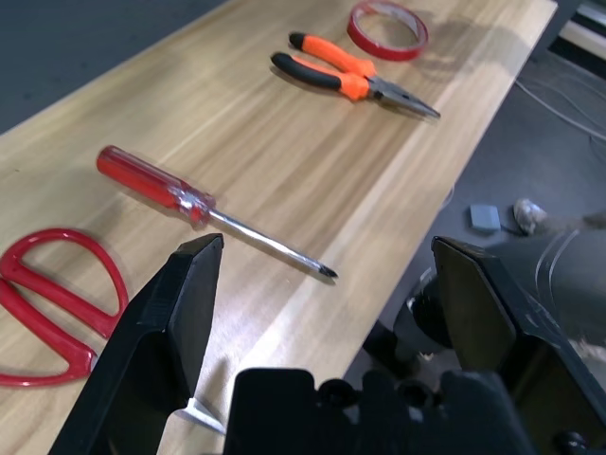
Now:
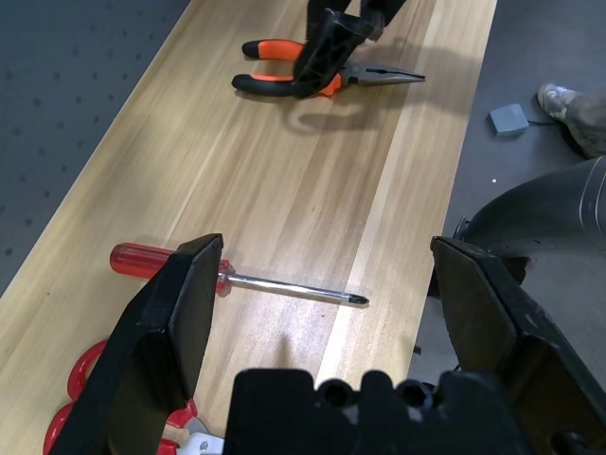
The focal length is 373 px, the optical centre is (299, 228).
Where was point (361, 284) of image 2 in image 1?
[334, 261]
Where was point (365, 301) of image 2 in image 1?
[335, 276]
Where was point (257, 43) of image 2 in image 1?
[304, 35]
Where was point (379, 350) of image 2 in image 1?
[332, 326]
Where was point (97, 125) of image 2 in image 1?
[131, 44]
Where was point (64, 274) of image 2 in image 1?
[42, 158]
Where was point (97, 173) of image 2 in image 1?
[113, 85]
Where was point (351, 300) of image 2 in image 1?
[321, 271]
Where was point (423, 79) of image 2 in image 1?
[438, 115]
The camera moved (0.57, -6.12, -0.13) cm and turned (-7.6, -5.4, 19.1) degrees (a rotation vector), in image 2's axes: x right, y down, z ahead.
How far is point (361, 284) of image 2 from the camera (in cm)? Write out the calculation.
In image 1: (334, 261)
Lens distortion: small
Corrected for the turn = (334, 261) rotated by (7.6, 5.4, -19.1) degrees = (370, 193)
Shift in y = 193 − 284 = -91 px
Pixels from centre = 193 − 228 = -35 px
Depth = (focal length × move down − pixels from centre × move ahead) ÷ shift = (373 × (-6.12) − (-35) × (-0.13)) ÷ (-91) = (-2282.76 − 4.55) ÷ (-91) = -2287.31 ÷ (-91) = 25.1 cm
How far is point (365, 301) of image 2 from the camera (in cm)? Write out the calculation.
In image 1: (335, 276)
Lens distortion: small
Corrected for the turn = (335, 276) rotated by (7.6, 5.4, -19.1) degrees = (376, 207)
Shift in y = 207 − 301 = -94 px
Pixels from centre = 207 − 228 = -21 px
Depth = (focal length × move down − pixels from centre × move ahead) ÷ shift = (373 × (-6.12) − (-21) × (-0.13)) ÷ (-94) = (-2282.76 − 2.73) ÷ (-94) = -2285.49 ÷ (-94) = 24.3 cm
